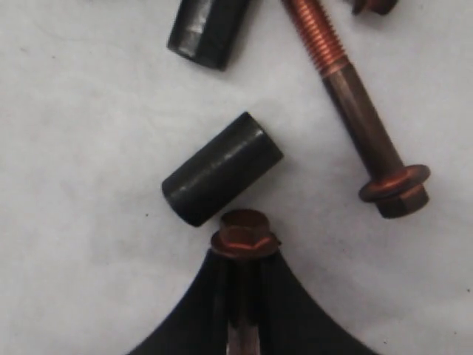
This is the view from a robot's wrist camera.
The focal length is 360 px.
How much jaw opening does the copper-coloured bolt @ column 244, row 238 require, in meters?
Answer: 0.017 meters
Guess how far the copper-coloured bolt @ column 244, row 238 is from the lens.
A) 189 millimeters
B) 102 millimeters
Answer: B)
